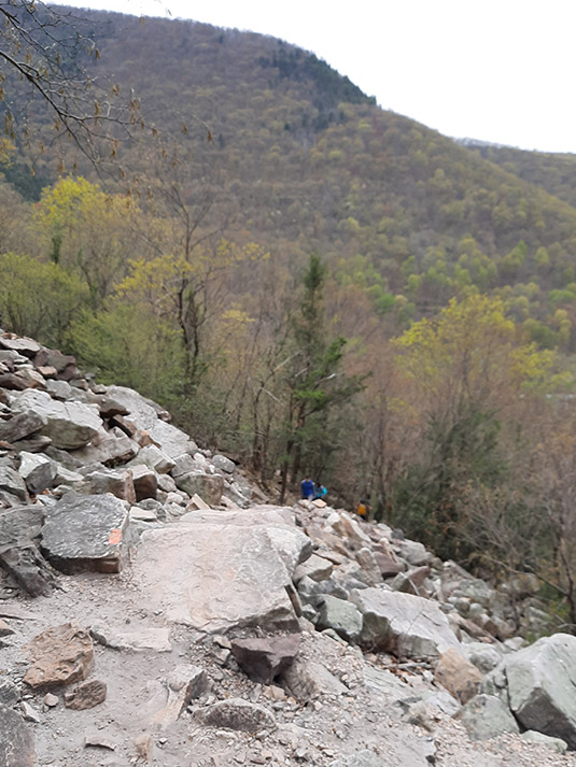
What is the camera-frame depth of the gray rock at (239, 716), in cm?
273.6
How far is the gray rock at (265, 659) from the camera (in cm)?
324.8
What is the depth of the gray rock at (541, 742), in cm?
344.9
